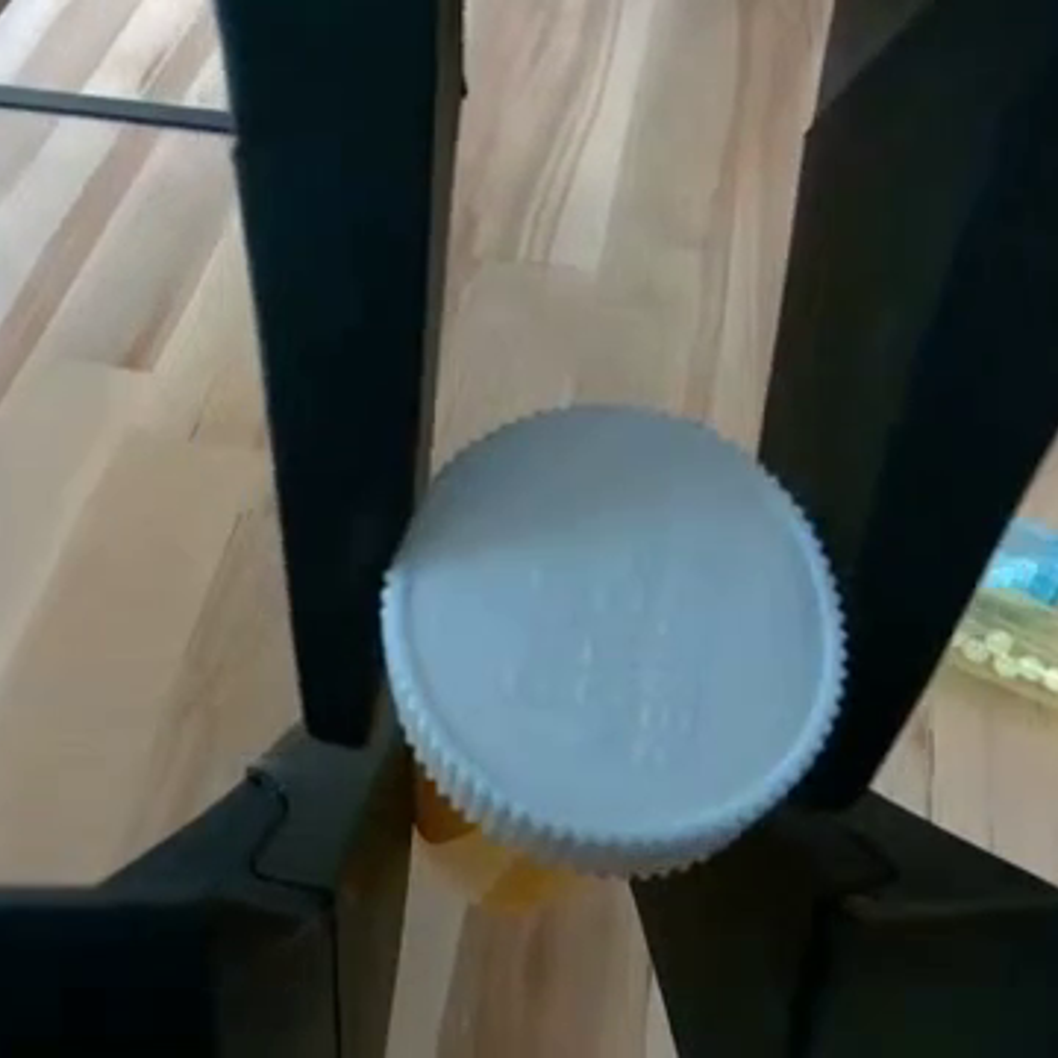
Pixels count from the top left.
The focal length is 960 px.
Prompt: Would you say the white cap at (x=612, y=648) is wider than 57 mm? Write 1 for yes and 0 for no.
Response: 0

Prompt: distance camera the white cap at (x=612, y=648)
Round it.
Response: 6 cm

